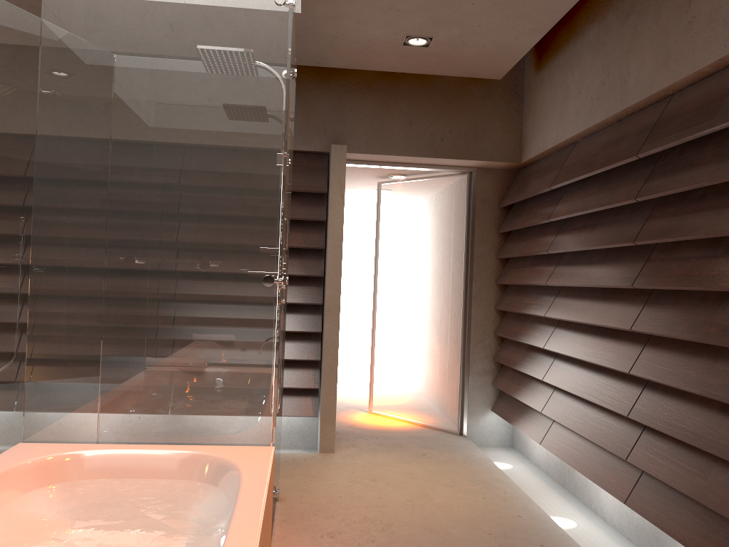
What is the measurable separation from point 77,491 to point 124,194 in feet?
3.37

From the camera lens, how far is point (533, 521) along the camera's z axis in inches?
119

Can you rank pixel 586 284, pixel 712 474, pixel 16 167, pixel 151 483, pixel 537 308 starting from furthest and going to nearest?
pixel 537 308
pixel 586 284
pixel 16 167
pixel 712 474
pixel 151 483

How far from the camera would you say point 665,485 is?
2.58 metres

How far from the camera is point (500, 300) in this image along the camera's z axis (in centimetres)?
467

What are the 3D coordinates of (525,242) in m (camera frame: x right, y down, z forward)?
(1.08, -0.21, 4.23)

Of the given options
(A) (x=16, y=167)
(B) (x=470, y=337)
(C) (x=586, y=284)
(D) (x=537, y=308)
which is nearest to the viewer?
(A) (x=16, y=167)

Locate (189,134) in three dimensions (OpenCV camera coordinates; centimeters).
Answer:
(-64, -51, 232)

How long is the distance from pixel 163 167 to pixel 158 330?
0.59 m

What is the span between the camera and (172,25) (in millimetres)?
2322

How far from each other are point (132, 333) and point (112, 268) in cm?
25

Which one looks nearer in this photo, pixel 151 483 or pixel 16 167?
pixel 151 483

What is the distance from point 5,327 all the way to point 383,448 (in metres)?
2.49

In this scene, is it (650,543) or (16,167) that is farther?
(650,543)

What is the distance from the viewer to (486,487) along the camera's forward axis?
138 inches

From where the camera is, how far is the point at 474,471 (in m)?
3.81

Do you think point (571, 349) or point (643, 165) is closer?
point (643, 165)

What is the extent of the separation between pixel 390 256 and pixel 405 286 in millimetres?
301

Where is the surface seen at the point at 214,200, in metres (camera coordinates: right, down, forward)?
(-0.55, -0.27, 2.33)

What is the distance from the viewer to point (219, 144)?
2334 mm

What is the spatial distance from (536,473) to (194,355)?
2.64 meters

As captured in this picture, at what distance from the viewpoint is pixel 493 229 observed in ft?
15.5

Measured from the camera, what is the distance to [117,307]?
2.29m
